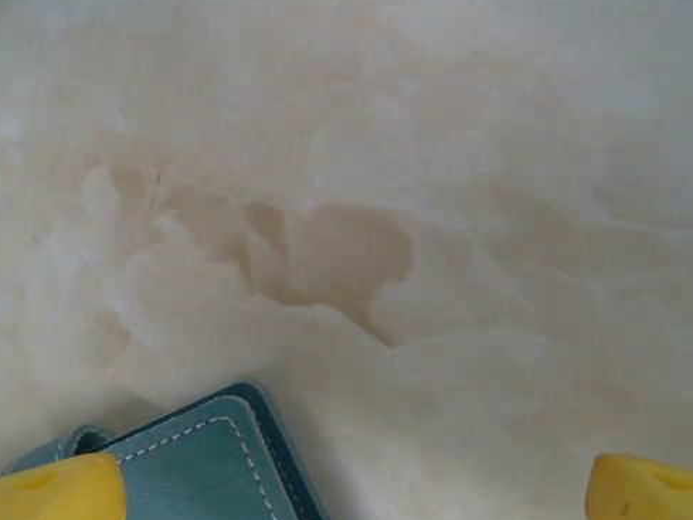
Report the depth value at the spot at pixel column 192, row 31. (Unit: meters) Number only.
0.133
Judging from the image, how far is the spot at pixel column 359, row 92 from the spot at pixel column 192, row 31, in meters? Number only.
0.044
Tell me the distance from the viewpoint to the spot at pixel column 243, row 284. (Unit: meters) Number only.
0.131
